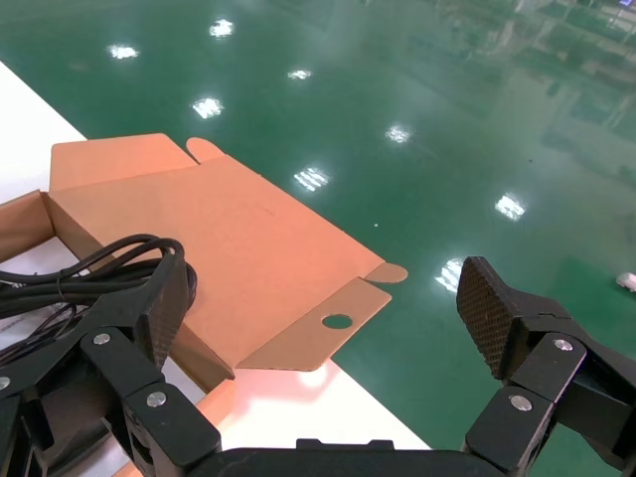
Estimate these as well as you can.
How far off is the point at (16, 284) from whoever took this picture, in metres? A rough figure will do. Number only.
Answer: 0.29
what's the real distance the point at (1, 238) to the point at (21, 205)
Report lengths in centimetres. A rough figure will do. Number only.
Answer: 3
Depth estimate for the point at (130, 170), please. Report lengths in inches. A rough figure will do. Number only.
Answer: 15
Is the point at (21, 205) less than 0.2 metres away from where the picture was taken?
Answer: no
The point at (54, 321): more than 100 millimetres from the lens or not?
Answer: yes
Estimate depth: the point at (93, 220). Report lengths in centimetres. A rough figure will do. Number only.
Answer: 33
